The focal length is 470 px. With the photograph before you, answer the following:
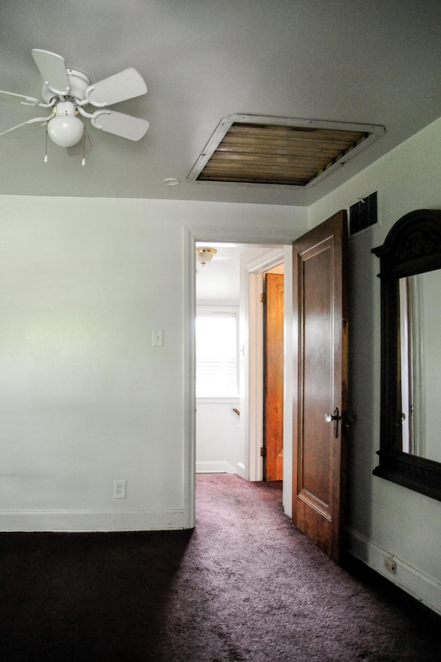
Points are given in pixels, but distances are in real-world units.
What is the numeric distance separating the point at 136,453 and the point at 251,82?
248cm

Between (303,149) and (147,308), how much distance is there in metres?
1.54

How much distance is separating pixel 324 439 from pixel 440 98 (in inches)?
75.9

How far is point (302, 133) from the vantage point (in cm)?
237

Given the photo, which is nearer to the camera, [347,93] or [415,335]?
[347,93]

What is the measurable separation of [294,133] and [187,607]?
240 cm

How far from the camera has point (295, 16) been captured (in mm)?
1526

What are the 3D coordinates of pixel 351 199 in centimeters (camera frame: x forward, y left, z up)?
(300, -83, 84)

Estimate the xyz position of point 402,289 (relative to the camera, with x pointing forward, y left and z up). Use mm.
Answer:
(2475, -949, 218)

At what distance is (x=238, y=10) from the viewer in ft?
4.93

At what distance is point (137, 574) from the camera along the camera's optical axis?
2648 mm

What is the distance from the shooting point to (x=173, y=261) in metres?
3.46

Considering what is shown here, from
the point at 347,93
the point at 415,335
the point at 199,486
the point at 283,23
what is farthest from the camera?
the point at 199,486

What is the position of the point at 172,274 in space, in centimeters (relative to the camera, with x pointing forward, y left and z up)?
(345, 35, 41)

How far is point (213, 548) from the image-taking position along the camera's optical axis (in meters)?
3.02

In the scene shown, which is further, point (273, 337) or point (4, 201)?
point (273, 337)

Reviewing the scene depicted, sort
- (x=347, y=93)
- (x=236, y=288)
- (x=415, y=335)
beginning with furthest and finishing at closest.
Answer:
(x=236, y=288) → (x=415, y=335) → (x=347, y=93)

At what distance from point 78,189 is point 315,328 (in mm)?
1854

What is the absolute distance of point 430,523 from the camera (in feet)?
7.40

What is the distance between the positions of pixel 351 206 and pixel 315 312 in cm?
70

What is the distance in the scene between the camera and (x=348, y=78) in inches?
73.7

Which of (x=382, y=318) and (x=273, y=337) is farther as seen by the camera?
(x=273, y=337)

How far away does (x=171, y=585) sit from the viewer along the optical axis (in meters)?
2.52
